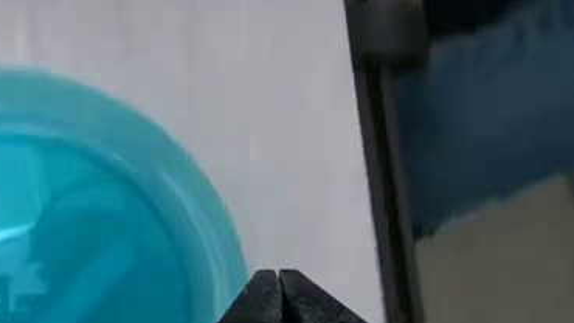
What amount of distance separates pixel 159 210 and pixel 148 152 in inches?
0.84

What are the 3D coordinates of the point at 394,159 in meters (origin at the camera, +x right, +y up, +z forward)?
(0.047, 0.001, 0.232)

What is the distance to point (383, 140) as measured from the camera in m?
0.231

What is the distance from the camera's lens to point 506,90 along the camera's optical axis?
17.49 inches

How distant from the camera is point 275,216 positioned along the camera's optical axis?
0.647ft

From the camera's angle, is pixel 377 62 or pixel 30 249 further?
pixel 377 62

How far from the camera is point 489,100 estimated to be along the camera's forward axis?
1.432ft

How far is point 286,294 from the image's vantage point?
0.290 ft

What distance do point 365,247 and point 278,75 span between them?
0.261 ft

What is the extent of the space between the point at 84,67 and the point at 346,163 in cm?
11.0

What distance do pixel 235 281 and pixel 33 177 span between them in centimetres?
8.1

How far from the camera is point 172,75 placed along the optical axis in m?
0.188

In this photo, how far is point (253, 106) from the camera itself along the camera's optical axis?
0.200m

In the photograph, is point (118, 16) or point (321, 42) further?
point (321, 42)

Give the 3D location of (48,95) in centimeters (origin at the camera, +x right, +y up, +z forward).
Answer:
(-8.2, 2.3, 16.7)

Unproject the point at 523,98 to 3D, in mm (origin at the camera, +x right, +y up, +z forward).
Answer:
(197, 51, 452)

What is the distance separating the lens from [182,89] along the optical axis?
7.42 inches

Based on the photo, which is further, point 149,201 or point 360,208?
point 360,208

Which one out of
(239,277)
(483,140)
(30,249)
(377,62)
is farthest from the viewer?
(483,140)

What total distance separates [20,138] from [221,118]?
0.237 ft

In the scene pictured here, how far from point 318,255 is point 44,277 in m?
0.104

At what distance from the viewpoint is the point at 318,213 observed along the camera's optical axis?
0.206 meters

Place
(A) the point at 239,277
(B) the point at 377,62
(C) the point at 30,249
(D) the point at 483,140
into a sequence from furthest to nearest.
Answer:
1. (D) the point at 483,140
2. (B) the point at 377,62
3. (A) the point at 239,277
4. (C) the point at 30,249
